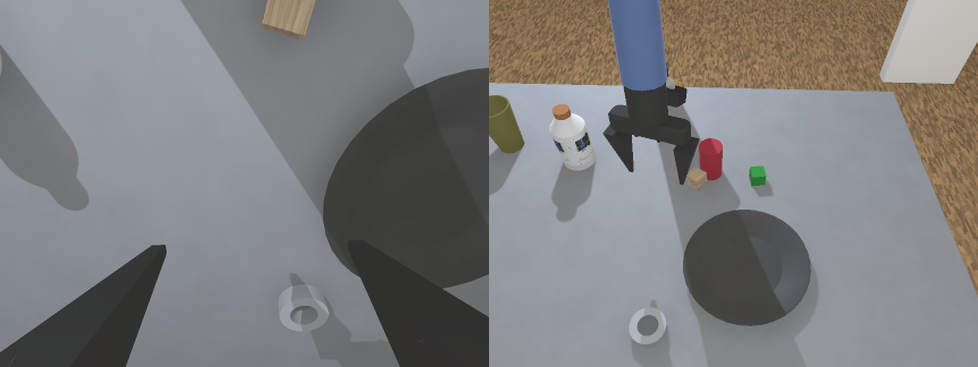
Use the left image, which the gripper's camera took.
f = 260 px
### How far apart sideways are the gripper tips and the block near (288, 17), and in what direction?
Right by 21mm.

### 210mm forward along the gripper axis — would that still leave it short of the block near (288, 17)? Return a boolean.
False

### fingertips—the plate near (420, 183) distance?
Roughly 202mm.

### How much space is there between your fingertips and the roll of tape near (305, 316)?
Roughly 247mm.

